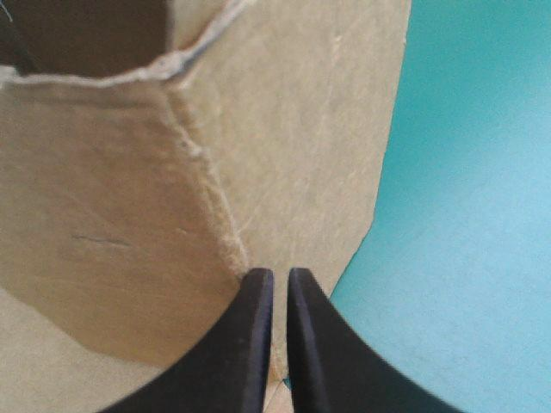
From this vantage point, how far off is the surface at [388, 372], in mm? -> Approximately 72 mm.
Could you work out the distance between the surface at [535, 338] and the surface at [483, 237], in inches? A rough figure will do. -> Looks like 2 in.
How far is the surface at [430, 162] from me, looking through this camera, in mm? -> I'd say 264 mm.
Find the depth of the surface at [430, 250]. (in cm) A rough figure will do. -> The surface at [430, 250] sits about 24 cm away.
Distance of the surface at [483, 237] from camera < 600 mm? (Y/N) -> Y
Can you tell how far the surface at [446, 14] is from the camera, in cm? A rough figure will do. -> The camera is 32 cm from the surface at [446, 14].
